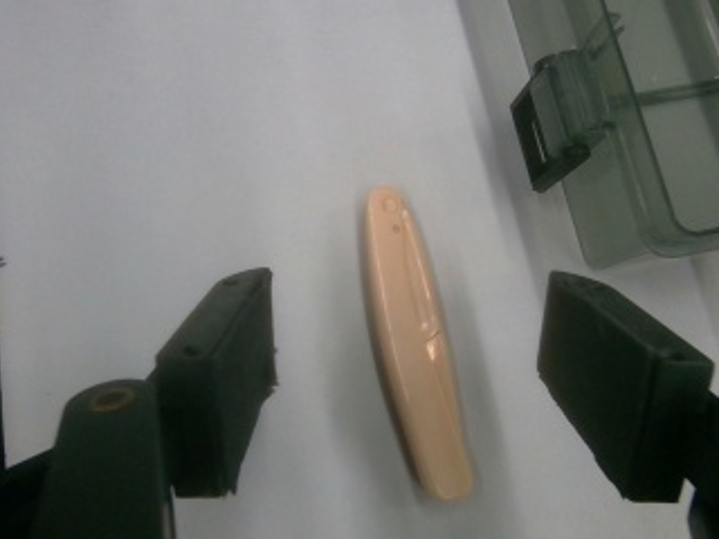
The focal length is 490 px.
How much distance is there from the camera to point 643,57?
0.150 m

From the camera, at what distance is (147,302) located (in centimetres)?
13.3

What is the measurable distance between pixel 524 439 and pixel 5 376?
0.138 metres

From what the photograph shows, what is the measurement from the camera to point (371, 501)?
12.6 cm

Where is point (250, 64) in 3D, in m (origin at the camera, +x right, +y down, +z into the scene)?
(-0.033, -0.062, 0.148)

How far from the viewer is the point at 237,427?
75 millimetres

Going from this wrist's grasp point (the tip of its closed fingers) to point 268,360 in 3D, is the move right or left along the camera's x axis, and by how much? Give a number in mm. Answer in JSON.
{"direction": "left", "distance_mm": 27}

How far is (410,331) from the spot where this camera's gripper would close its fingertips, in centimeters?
1.8

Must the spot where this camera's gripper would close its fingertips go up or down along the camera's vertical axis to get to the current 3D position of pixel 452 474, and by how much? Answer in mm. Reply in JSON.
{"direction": "down", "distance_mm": 45}

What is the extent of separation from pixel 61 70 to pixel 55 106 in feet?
0.039

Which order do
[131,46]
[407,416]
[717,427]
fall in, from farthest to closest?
[131,46]
[407,416]
[717,427]

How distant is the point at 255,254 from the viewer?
0.136 meters

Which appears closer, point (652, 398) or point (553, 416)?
point (652, 398)

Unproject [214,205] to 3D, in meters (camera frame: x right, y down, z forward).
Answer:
(-0.041, -0.018, 0.139)

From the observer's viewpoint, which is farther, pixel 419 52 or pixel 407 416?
pixel 419 52

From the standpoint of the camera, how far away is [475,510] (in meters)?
0.127

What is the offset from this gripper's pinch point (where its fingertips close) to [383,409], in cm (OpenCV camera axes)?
(-0.3, 3.1, 1.8)

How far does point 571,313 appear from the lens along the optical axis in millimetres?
84

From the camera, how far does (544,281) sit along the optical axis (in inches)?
5.43

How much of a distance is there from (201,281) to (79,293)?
3.3 cm

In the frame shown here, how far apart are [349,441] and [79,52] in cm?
13.9

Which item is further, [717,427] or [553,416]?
[553,416]

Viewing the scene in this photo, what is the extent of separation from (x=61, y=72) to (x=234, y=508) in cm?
13.4

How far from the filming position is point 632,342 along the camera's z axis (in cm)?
6.9

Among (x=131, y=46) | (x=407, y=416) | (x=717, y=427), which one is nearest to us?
(x=717, y=427)

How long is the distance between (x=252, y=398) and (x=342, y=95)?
99 mm

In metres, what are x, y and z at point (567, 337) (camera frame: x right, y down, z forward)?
(0.037, 0.012, 0.086)
